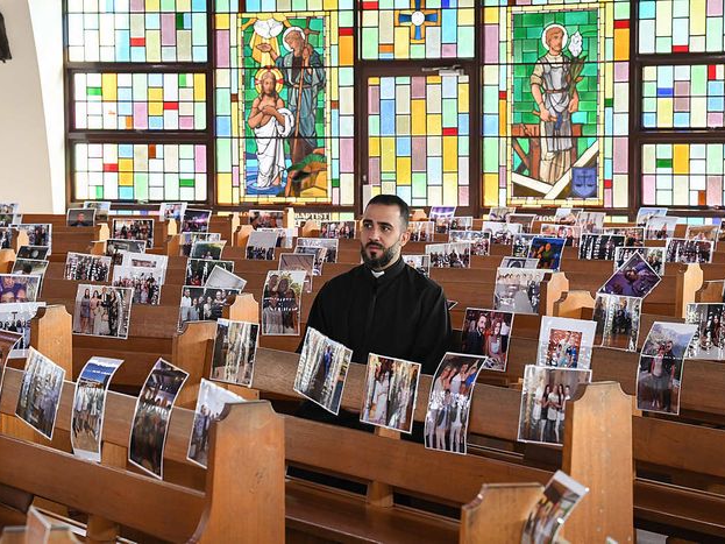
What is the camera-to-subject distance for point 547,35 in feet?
46.8

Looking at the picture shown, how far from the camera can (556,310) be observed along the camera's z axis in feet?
16.5

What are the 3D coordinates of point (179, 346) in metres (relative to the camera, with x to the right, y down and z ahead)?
(-0.64, 0.26, 4.31)

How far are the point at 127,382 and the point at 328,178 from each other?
956cm

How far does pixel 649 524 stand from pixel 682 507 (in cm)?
15

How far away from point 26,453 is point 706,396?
2.11m

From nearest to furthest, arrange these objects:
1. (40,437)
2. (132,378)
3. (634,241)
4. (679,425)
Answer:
1. (679,425)
2. (40,437)
3. (132,378)
4. (634,241)

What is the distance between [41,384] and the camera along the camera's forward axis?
12.2ft

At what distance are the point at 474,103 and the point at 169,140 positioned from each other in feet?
12.4

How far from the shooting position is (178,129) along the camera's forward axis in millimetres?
15117

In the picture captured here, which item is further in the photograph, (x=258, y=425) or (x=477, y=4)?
(x=477, y=4)

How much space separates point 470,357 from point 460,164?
1117 cm

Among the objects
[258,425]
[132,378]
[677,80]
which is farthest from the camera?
[677,80]

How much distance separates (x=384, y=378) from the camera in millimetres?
3767

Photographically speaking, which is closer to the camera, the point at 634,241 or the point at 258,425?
the point at 258,425

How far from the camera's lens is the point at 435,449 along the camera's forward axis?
11.5 ft

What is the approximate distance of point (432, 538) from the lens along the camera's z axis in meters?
3.43

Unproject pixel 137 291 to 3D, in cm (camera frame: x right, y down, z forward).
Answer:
(-114, 10, 626)

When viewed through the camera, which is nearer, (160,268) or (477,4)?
(160,268)

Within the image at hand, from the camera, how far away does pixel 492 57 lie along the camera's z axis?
14.4 metres

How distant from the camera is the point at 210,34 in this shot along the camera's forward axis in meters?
15.0

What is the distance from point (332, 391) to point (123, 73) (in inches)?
464

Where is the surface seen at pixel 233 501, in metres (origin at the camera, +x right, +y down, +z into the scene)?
(-0.28, 0.49, 2.65)
